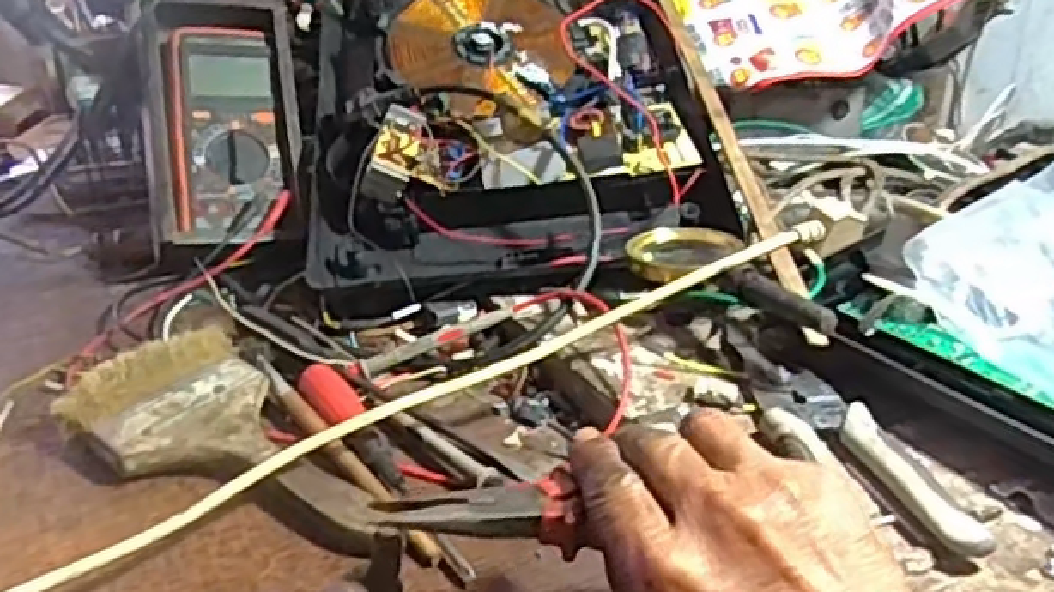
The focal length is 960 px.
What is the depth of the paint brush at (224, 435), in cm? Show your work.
Edge pixels: (149, 341), (366, 556)
Real span across the view ≈ 15.0 cm
Apparent span = √((366 - 149)² + (556 - 341)²) = 305 px
Distance from the camera = focal length × real span / apparent span = 960 × 15.0 / 305 = 47.2 cm
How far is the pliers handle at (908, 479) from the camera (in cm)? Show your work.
Edge pixels: (844, 414), (985, 556)
Real span across the view ≈ 8.9 cm
Apparent span = √((985 - 844)² + (556 - 414)²) = 200 px
Distance from the camera = focal length × real span / apparent span = 960 × 8.9 / 200 = 42.7 cm
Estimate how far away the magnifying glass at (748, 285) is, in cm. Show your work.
Edge pixels: (625, 252), (837, 318)
Real span across the view ≈ 12.6 cm
Apparent span = √((837 - 625)² + (318 - 252)²) = 222 px
Distance from the camera = focal length × real span / apparent span = 960 × 12.6 / 222 = 54.5 cm
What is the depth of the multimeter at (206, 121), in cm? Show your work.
Edge pixels: (222, 30), (232, 243)
Real span across the view ≈ 15.6 cm
Apparent span = √((232 - 222)² + (243 - 30)²) = 213 px
Distance from the camera = focal length × real span / apparent span = 960 × 15.6 / 213 = 70.3 cm
